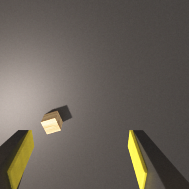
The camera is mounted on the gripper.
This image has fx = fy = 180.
At what distance from the camera does the block at (52, 122) appear? Use cm. No need to be exact. 39
Which one is more distant from the lens: pixel (121, 40) or pixel (93, 160)? pixel (93, 160)
Please determine whether pixel (59, 61) is closer to the camera than pixel (90, 154). yep
From where this photo was taken, how far away is pixel (164, 73)? Use cm. No need to be exact. 38
Work out how far pixel (90, 154) is from pixel (93, 160). Use cm. No need to be exact. 2
Give the depth of pixel (162, 55) relative to the camera. Use cm. No need to be exact. 37
How far back from the lens is pixel (183, 22)? Use cm. No need to be exact. 34
Determine the distance from the block at (52, 122) to pixel (59, 61). Use cm. No need to be exact. 13
